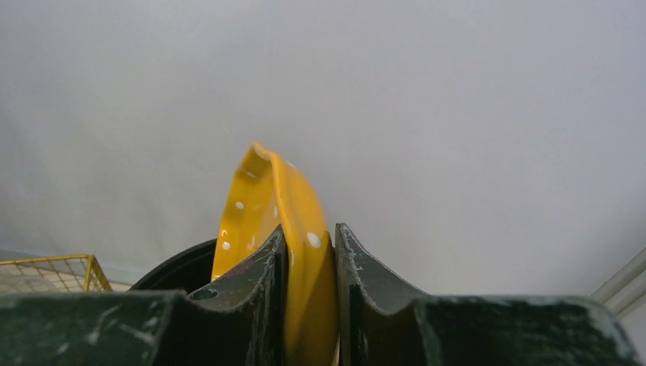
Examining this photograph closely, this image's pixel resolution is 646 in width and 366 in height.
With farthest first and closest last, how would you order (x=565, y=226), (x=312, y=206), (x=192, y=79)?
(x=565, y=226)
(x=192, y=79)
(x=312, y=206)

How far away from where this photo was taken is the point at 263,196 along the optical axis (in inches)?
9.26

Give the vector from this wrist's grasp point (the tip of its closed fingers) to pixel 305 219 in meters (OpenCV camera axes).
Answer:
(-0.003, -0.007, -0.015)

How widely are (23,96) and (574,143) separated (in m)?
0.63

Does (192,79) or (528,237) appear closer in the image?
(192,79)

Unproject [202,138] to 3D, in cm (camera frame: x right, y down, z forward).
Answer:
(-14.7, -5.7, 39.9)

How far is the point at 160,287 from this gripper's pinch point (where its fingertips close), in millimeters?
197

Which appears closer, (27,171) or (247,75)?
(247,75)

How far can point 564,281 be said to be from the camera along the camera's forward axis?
0.47m

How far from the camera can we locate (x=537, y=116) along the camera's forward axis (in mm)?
335

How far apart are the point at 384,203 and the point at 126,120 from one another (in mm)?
334

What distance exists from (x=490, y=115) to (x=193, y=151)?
1.133 feet

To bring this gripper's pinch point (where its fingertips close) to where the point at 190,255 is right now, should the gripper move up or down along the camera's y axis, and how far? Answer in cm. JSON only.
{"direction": "down", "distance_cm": 4.3}

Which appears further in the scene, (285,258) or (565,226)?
(565,226)

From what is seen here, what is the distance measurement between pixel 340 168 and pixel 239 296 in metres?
0.34

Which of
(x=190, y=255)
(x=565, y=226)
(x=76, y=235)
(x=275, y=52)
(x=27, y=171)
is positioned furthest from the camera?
(x=76, y=235)

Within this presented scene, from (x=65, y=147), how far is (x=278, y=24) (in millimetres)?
339

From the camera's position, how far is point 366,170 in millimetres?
399

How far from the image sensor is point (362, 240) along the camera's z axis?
47.0cm

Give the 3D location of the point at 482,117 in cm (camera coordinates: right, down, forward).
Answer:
(16.6, -7.1, 34.2)

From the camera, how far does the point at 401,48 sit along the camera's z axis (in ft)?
1.03

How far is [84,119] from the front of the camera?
401 mm

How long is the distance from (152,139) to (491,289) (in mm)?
525

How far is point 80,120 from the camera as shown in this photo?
403mm

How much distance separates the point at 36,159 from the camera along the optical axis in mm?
450

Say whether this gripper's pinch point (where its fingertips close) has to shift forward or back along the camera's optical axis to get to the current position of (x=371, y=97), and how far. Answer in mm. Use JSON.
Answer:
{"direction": "forward", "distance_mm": 196}

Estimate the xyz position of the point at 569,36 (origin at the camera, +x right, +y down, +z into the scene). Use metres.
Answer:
(0.220, -0.132, 0.291)
